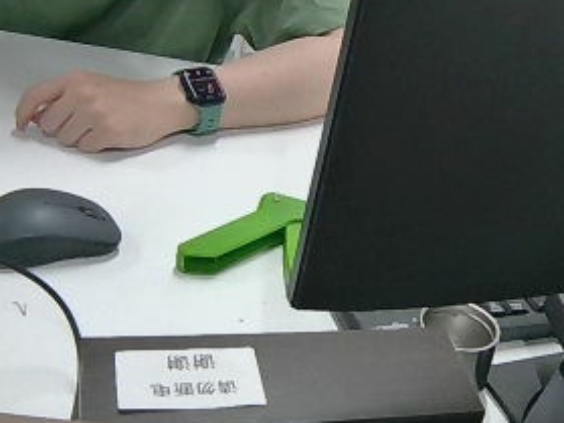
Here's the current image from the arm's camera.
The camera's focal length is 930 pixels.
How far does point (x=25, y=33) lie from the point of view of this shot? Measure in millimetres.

1102 millimetres

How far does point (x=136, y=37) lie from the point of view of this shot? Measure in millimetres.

1103 millimetres

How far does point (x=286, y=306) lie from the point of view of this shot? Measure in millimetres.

721 millimetres

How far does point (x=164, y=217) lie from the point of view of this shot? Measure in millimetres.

808 millimetres

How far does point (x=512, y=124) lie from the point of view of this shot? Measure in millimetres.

454 millimetres

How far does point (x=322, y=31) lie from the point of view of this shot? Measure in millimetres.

1021 millimetres

